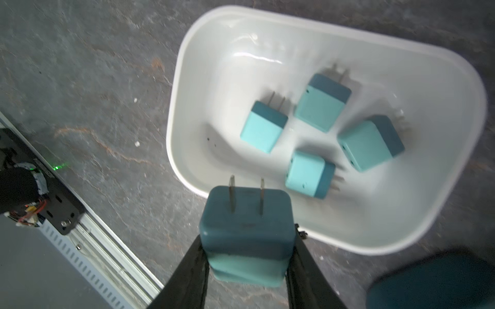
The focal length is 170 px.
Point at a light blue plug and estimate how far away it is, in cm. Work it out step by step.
Pixel: (370, 143)
Edges: (360, 123), (381, 163)
Apparent size = √((381 − 360)² + (163 − 123)²) = 45 px
Actual size ≈ 4.4 cm
Distance from the camera = focal length × actual size ÷ apparent size = 170 × 4.4 ÷ 45 = 16.6 cm
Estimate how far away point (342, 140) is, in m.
0.18
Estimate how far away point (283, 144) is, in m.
0.22
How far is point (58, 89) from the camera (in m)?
0.27
